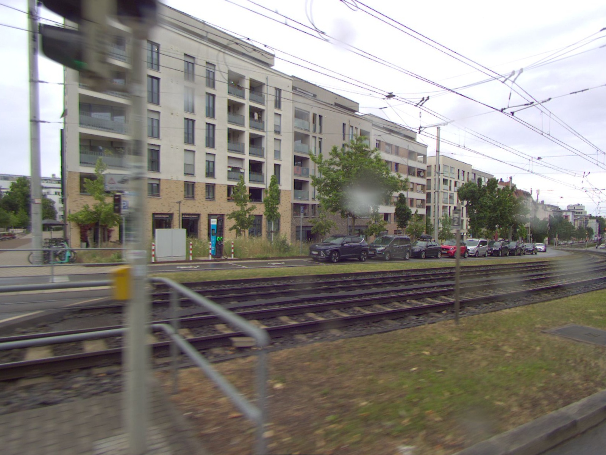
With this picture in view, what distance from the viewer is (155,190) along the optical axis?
33.4 meters

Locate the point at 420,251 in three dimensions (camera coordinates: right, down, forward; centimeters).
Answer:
(932, 187, 2963)

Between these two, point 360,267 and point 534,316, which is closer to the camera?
point 534,316

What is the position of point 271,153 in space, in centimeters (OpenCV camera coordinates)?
(-368, -833, 4396)

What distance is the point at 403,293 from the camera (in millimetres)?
9614

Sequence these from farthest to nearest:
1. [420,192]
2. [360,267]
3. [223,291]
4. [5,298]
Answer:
[420,192] > [360,267] > [223,291] > [5,298]

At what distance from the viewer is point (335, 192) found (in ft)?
85.8

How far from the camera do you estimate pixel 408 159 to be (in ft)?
232

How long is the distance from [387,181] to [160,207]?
2029 centimetres

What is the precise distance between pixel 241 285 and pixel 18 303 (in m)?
5.11

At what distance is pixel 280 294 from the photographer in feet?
30.6

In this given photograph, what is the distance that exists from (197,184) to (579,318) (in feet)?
112

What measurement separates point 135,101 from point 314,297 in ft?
22.8

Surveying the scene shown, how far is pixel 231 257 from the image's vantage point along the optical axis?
20.8 m

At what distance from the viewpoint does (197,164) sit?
119 ft

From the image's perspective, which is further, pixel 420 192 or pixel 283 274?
pixel 420 192

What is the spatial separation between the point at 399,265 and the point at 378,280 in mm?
5279

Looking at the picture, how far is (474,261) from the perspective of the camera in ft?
67.7

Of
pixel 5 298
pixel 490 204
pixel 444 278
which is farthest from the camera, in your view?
pixel 490 204

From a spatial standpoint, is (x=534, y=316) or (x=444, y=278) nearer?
(x=534, y=316)

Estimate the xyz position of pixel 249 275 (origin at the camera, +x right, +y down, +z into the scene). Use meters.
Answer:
(-1.71, 1.47, 11.83)

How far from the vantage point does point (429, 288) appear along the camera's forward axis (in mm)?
10099

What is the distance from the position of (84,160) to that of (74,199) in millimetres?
3088
